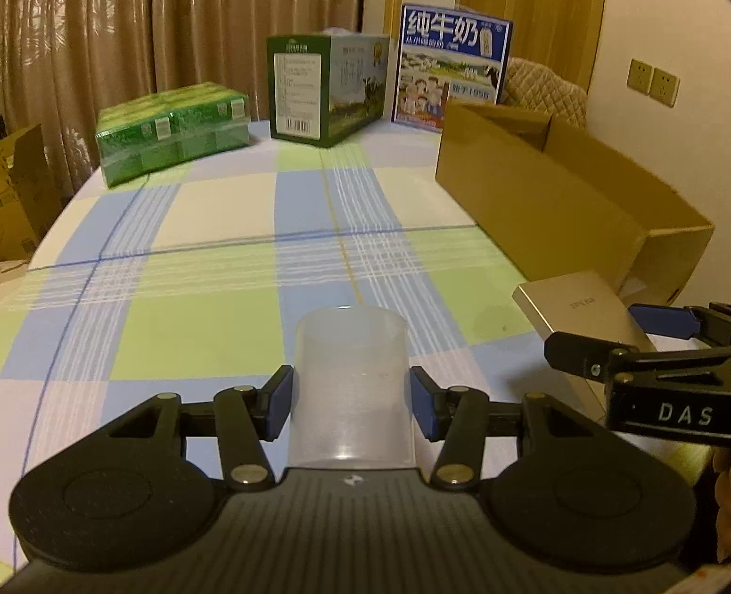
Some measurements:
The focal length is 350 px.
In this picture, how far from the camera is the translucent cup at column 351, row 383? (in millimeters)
The translucent cup at column 351, row 383 sits about 127 mm away.
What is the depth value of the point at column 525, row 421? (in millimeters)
Roughly 84 mm.
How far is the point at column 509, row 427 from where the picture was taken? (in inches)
It's about 3.6 in away.
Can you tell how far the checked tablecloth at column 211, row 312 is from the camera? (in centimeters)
28.5 cm from the camera.
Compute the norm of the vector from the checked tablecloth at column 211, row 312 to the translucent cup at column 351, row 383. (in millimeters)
It comes to 204 mm.
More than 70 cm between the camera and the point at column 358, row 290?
No.
